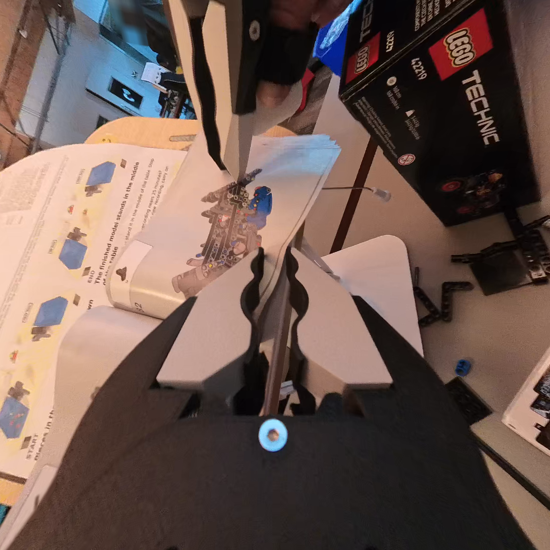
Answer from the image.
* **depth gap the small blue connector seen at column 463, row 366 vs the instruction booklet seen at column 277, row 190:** 3 centimeters.
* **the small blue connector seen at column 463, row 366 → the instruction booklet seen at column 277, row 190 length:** 22 centimeters.
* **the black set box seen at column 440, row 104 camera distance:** 13 centimeters.
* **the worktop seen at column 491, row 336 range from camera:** 20 centimeters.
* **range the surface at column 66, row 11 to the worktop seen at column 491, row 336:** 808 centimeters.
